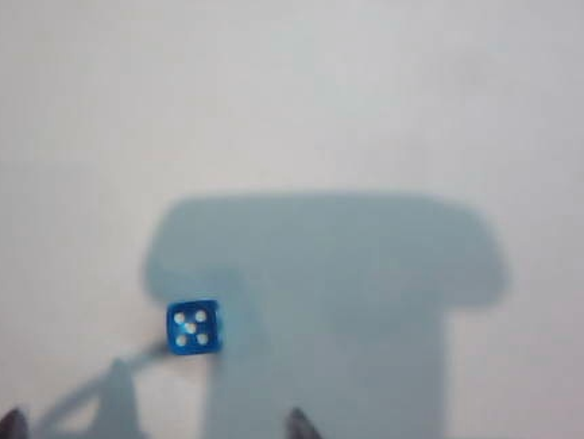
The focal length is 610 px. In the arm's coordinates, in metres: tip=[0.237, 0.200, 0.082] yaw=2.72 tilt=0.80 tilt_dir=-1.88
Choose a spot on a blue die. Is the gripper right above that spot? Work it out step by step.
Blue die: pixel (194, 326)
Going straight down, the gripper lands at: (201, 380)
Offset right in the image ≈ -0.001 m
Offset up in the image ≈ 0.012 m
Image right, in the arm's axes = (cos(yaw), sin(yaw)) = (cos(2.72), sin(2.72)) = (-0.912, 0.409)
Image up, in the arm's axes = (-sin(yaw), cos(yaw)) = (-0.409, -0.912)
Move = offset right · image right + offset up · image up = -0.001 · (-0.912, 0.409) + 0.012 · (-0.409, -0.912) = (-0.004, -0.011) m
Goal = tip + move = (0.237, 0.200) + (-0.004, -0.011) = (0.233, 0.189) m
Distance to move = √((-0.004)² + (-0.011)²) = 0.012 m
Lined up (within 0.02 m)? 0.012 < 0.02, so yes
